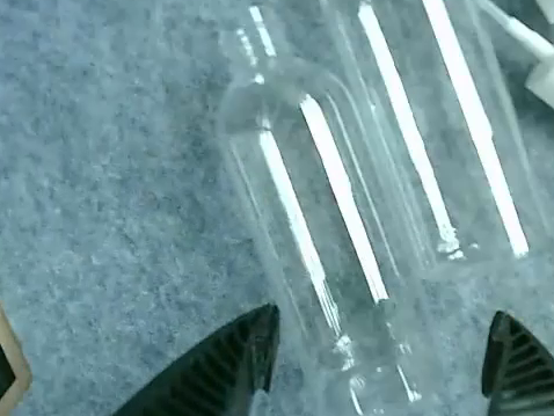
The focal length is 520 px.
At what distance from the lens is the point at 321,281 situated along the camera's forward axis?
171 mm

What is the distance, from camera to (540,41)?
15.6cm

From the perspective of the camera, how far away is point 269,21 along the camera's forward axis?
0.560 feet

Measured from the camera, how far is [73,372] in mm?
175

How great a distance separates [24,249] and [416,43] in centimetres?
14.2

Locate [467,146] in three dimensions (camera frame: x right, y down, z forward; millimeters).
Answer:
(63, -20, 169)

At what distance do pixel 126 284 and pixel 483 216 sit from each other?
4.70 inches

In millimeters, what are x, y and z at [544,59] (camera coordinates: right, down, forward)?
(82, -46, 156)

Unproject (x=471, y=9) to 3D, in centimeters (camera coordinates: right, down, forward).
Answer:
(6.3, -6.4, 16.7)

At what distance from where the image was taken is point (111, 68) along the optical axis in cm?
17.3

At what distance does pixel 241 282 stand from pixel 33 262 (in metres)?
0.066

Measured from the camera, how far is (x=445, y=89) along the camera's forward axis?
0.169 m

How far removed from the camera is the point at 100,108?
6.82 inches

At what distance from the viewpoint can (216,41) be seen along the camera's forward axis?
17.2 cm

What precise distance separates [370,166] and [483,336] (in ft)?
0.226

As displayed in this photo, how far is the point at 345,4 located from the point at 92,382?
0.148 m

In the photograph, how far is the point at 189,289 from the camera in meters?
0.173

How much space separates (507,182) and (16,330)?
16.7 cm
